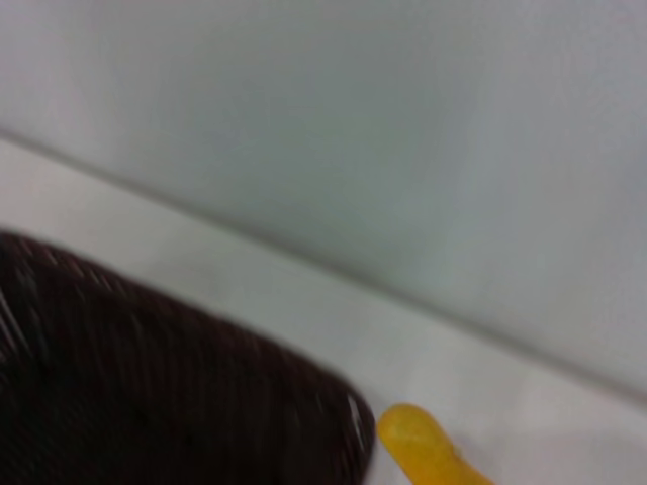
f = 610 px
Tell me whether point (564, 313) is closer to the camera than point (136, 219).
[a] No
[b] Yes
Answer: [b]
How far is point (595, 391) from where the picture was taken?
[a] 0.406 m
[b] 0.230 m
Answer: [a]
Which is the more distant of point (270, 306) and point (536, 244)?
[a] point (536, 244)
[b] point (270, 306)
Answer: [b]
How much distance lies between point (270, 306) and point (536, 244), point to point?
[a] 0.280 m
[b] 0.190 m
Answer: [b]
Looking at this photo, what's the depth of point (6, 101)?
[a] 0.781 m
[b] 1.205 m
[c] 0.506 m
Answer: [c]
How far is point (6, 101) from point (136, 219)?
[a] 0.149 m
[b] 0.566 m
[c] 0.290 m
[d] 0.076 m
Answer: [a]
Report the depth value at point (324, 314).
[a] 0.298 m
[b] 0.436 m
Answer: [b]
